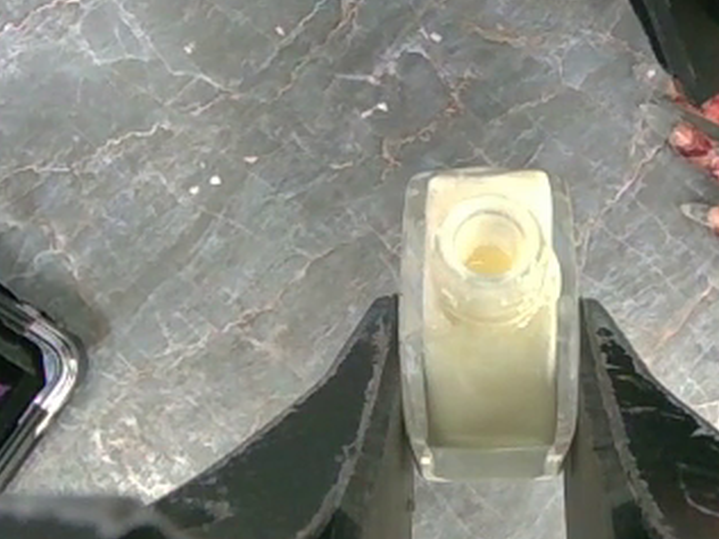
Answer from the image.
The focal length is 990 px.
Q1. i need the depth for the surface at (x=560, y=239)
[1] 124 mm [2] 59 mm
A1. [1]

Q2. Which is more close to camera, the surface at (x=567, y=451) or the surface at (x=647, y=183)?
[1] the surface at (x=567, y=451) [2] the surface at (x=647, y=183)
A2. [1]

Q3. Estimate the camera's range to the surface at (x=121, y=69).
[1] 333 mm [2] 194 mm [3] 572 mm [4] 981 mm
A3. [1]

